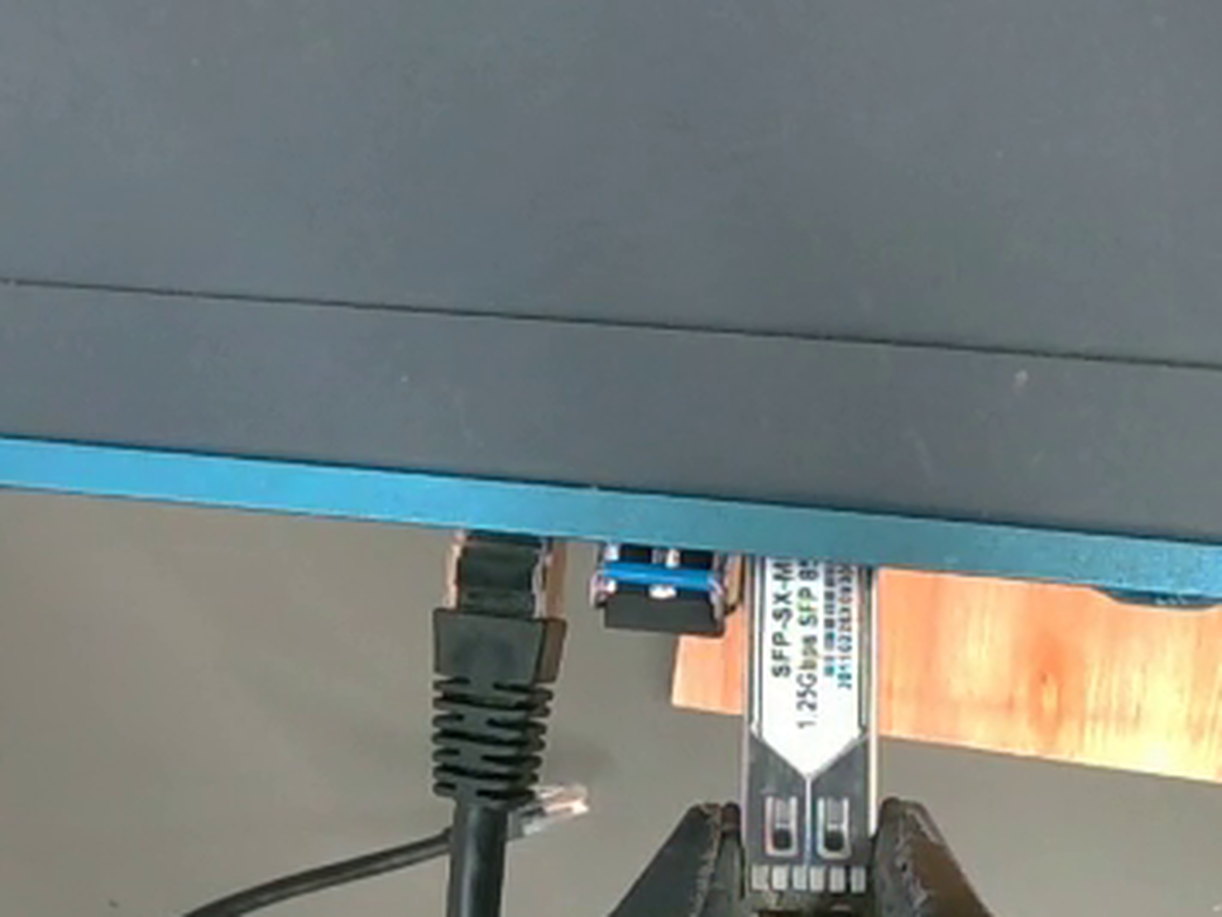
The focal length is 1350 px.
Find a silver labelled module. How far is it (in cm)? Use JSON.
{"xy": [808, 661], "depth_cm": 13.5}
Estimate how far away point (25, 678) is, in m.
0.44
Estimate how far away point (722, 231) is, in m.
0.13
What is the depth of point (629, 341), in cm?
12.8
